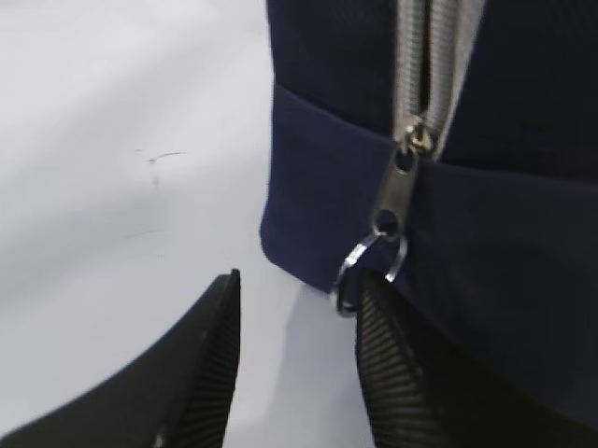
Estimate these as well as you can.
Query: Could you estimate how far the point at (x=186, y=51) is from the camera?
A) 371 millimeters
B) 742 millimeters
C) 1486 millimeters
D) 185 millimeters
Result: A
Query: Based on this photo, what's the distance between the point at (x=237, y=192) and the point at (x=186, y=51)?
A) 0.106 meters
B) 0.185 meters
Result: B
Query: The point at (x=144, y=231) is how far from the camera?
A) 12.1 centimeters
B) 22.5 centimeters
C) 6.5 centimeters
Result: B
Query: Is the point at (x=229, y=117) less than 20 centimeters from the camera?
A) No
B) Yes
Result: A
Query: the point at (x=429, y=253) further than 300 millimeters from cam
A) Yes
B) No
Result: B
